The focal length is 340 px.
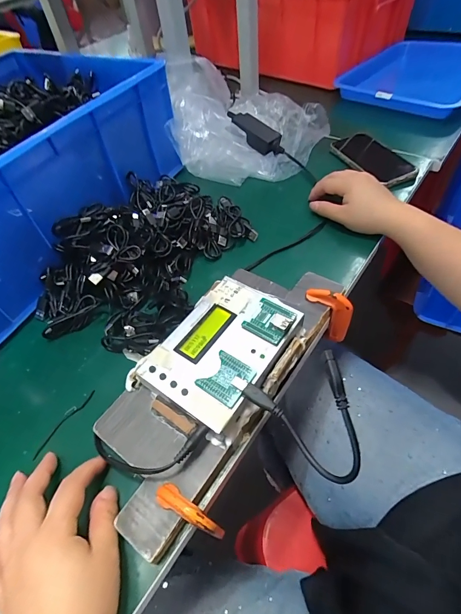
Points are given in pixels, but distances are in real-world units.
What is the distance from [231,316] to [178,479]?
6.00 inches

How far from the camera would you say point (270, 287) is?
0.390 m

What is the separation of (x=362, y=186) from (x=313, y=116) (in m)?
0.216

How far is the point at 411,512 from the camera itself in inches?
13.24

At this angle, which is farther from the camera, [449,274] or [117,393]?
[449,274]

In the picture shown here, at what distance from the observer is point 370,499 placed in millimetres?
390

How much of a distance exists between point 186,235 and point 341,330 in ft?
0.765

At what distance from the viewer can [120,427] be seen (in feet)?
1.003

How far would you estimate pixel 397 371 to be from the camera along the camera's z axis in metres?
1.008

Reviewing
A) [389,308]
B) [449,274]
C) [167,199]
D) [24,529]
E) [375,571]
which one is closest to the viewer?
[24,529]

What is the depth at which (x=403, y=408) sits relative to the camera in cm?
43.2

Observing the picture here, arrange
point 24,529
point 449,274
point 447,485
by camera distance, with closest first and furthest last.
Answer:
1. point 24,529
2. point 447,485
3. point 449,274

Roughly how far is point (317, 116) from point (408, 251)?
0.293 m

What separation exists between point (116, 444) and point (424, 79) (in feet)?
2.998

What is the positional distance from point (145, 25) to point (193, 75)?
0.351 meters

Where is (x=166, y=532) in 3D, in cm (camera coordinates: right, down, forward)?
(-4.8, 17.0, 25.4)

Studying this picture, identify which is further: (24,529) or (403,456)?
(403,456)

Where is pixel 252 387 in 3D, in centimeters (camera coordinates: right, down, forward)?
(1.8, 6.8, 28.3)

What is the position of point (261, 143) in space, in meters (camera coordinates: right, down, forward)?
(0.052, -0.271, 0.557)

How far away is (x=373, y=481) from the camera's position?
392 millimetres

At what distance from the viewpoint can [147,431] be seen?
0.302 metres

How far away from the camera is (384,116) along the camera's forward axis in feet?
2.074

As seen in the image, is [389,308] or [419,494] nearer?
[419,494]
